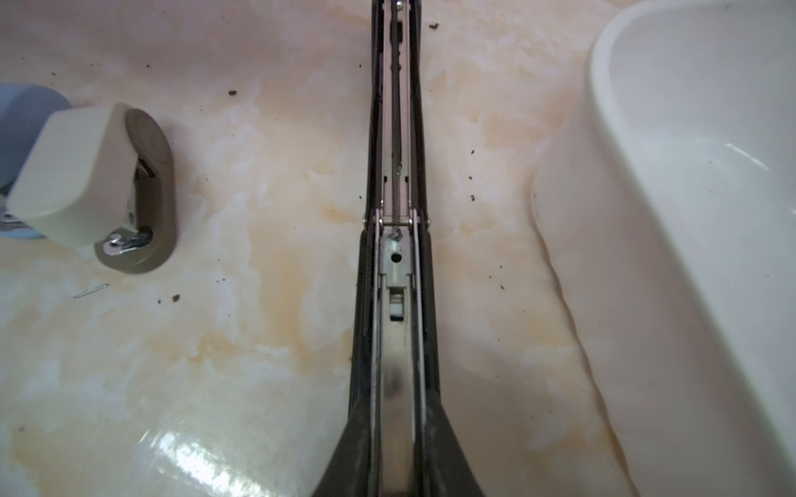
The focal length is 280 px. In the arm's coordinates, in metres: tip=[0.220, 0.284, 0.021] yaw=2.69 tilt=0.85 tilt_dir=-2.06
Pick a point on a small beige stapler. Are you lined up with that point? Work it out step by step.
Small beige stapler: pixel (98, 184)
Going straight down, the gripper lands at: (392, 407)
Gap right in the image ≈ -0.101 m
Gap up in the image ≈ 0.067 m
Image right, in the arm's axes = (cos(yaw), sin(yaw)) = (cos(2.69), sin(2.69)) = (-0.900, 0.436)
Image up, in the arm's axes = (-sin(yaw), cos(yaw)) = (-0.436, -0.900)
Move = gap right · image right + gap up · image up = -0.101 · (-0.900, 0.436) + 0.067 · (-0.436, -0.900) = (0.062, -0.104) m
New position = tip + move = (0.220, 0.284) + (0.062, -0.104) = (0.282, 0.180) m
Distance to move = √(0.062² + (-0.104)²) = 0.121 m
Lined up (within 0.02 m)? 0.121 ≥ 0.02, so no
